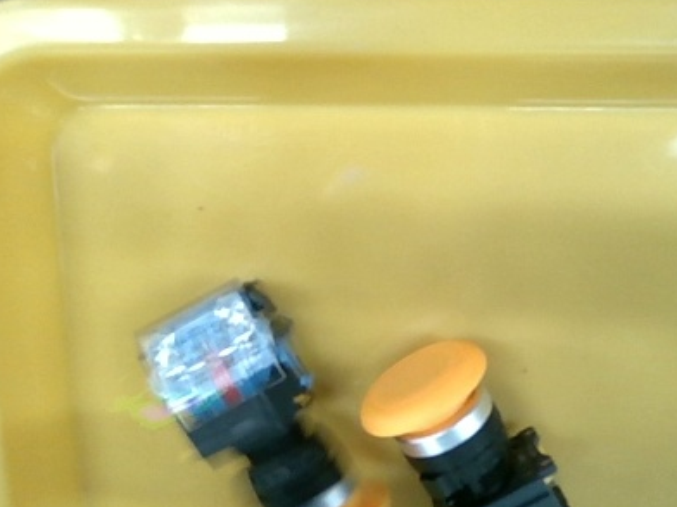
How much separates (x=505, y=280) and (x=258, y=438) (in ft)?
0.277

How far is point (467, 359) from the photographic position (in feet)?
0.595

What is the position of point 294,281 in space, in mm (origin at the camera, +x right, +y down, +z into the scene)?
(-13, 9, 200)

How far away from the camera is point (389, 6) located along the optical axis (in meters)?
0.164

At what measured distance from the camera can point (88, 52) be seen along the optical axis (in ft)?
0.544

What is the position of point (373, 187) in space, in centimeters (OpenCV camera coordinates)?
(1.0, -1.9, 19.5)

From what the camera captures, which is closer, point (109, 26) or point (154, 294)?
point (109, 26)

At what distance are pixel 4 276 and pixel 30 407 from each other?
41 millimetres

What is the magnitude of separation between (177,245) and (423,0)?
96 mm

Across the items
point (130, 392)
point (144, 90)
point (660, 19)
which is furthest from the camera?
point (130, 392)

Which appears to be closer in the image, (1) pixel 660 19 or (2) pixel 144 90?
(1) pixel 660 19

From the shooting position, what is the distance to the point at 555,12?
163 mm

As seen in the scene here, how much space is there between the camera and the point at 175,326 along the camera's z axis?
0.605ft

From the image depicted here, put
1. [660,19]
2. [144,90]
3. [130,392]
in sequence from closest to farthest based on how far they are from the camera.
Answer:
[660,19] → [144,90] → [130,392]

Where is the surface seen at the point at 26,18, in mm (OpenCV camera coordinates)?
(-74, -56, 162)

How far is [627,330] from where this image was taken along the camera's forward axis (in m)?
0.197

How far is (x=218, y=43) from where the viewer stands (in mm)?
165

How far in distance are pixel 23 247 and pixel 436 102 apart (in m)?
0.123

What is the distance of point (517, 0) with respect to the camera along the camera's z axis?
0.163 metres

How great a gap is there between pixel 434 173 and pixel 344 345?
0.189 ft

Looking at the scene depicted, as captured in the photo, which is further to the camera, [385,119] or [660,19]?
[385,119]

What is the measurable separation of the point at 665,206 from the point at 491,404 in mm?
76

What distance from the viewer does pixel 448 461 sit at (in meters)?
0.174
